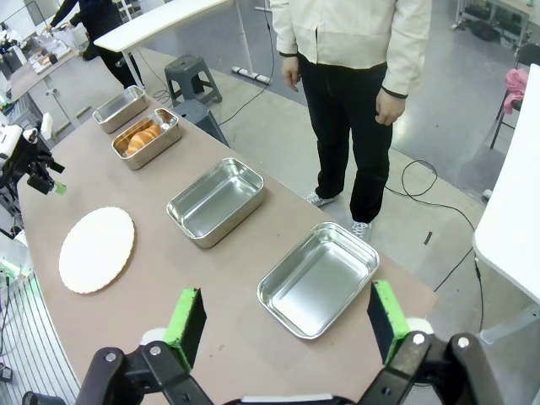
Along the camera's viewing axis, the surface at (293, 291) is 51 centimeters out.
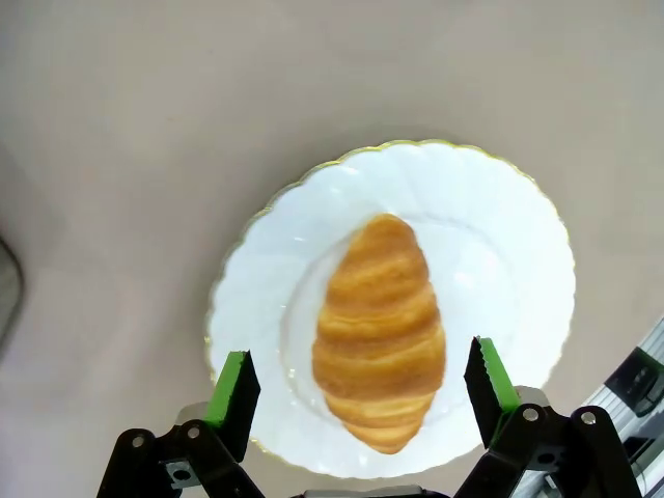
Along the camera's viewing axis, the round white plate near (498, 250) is 20 centimeters out.
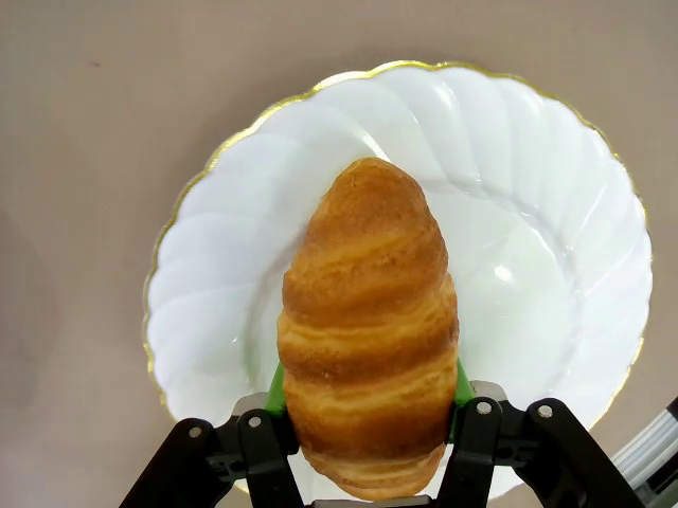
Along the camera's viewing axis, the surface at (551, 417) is 9 centimeters out.
